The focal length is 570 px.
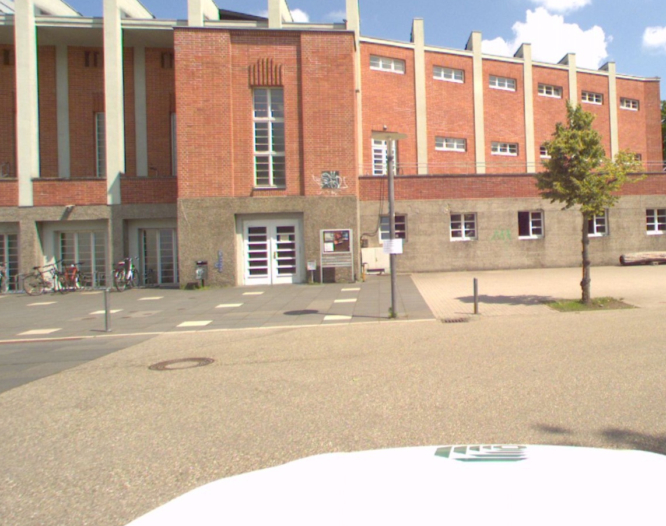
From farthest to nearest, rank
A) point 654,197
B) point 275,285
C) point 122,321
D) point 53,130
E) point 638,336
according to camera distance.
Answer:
point 53,130
point 654,197
point 275,285
point 122,321
point 638,336

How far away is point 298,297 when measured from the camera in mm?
16775

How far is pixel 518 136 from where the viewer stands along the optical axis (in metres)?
27.6

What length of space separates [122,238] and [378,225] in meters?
9.43

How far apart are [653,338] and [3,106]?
2662 centimetres

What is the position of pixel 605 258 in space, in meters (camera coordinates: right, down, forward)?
(11.87, -0.12, 22.72)

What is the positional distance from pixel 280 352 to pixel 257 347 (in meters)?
0.70

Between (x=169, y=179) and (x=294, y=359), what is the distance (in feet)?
54.7

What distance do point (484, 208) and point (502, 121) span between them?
6769mm

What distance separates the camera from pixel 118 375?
25.8 feet

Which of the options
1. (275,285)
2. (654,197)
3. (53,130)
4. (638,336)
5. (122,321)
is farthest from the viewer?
(53,130)

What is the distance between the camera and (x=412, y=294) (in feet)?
52.7

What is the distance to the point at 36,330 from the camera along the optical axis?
1364cm

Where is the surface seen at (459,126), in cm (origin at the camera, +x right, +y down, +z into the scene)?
(621, -650, 2643)

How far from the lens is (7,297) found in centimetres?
2235

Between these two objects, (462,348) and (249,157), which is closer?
(462,348)

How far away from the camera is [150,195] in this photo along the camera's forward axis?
23408mm

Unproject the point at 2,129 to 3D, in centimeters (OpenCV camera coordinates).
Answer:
(-1263, -541, 2644)

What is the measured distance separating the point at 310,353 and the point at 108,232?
1720 cm

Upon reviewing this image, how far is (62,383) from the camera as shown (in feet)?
25.2

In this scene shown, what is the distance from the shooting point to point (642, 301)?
39.8 feet

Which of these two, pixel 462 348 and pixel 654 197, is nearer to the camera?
pixel 462 348

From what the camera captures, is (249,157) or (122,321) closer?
(122,321)
